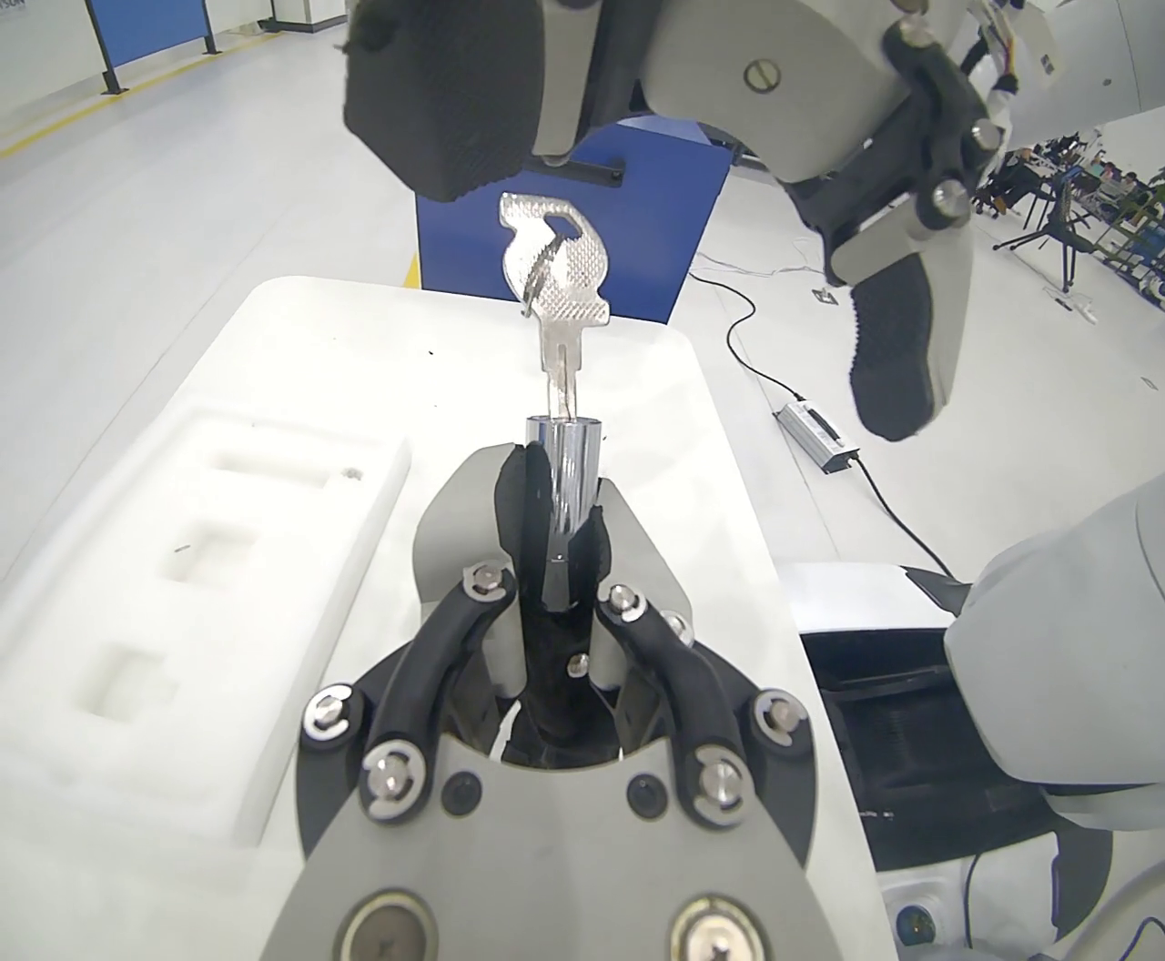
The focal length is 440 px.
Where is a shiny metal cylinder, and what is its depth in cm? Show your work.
Pixel: (568, 441)
Edge pixels: (564, 419), (564, 609)
Size in pixels = 609 − 419 = 190 px
Actual size ≈ 4.5 cm
Depth = focal length × actual size ÷ size in pixels = 440 × 4.5 ÷ 190 = 10.4 cm
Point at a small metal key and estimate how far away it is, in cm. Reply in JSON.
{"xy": [552, 271], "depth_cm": 10.2}
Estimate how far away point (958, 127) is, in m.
0.079
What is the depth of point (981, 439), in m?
1.733
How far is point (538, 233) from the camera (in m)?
0.103
